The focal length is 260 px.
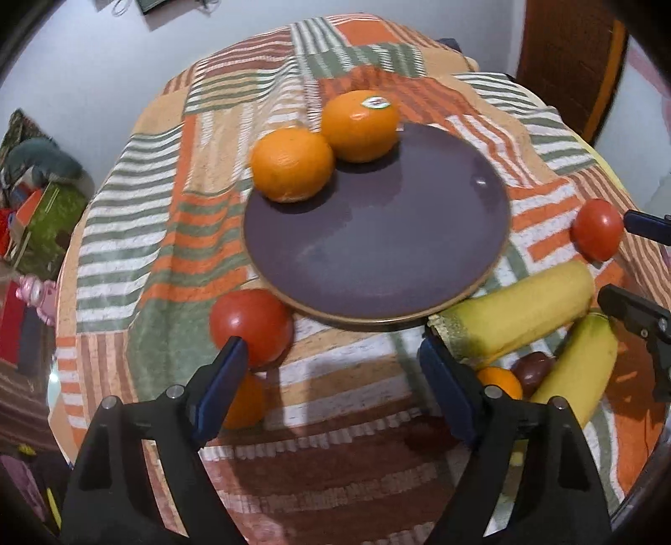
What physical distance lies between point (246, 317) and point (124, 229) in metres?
0.219

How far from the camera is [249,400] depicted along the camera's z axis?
112 mm

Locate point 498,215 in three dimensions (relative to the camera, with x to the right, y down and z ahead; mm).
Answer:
(104, -36, 141)

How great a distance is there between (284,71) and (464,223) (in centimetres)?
35.9

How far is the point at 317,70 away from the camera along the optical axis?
308mm

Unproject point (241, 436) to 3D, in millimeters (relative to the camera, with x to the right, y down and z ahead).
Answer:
(-55, 96, 119)

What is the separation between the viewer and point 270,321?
0.129 m

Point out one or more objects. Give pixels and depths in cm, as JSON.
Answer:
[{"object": "dark brown fruit", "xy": [531, 369], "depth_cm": 9.5}, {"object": "small orange fruit", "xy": [245, 403], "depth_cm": 11.0}, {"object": "round dark purple plate", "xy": [378, 234], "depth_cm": 16.6}, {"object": "red round tomato", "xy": [250, 325], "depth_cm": 12.2}]

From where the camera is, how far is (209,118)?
0.964 ft

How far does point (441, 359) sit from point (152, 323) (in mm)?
183

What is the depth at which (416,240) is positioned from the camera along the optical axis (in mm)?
157

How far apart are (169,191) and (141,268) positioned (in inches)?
3.88

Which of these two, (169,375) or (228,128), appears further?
(228,128)

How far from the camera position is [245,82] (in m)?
0.319

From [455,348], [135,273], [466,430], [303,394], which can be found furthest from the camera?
[135,273]

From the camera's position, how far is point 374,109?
6.32 inches

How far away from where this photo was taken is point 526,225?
14.4 cm

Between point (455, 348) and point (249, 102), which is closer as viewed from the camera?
point (455, 348)
